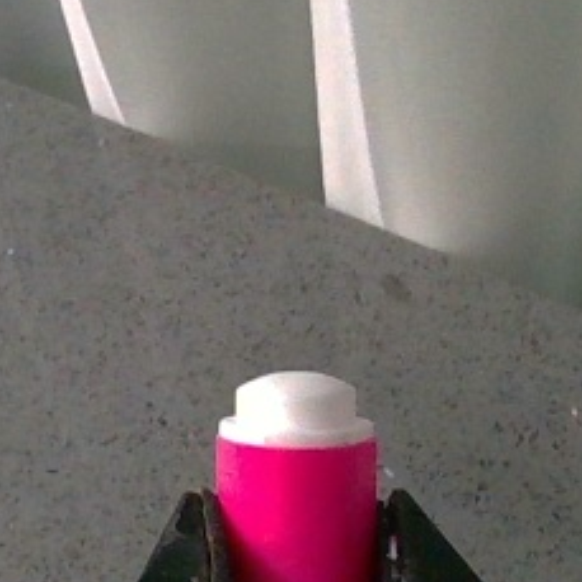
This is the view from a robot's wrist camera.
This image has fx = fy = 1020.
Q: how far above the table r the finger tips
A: approx. 19.8 centimetres
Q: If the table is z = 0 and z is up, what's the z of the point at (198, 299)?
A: approx. 0.0 centimetres
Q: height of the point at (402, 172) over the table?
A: approx. 3.6 centimetres
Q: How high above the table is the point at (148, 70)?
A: approx. 4.0 centimetres
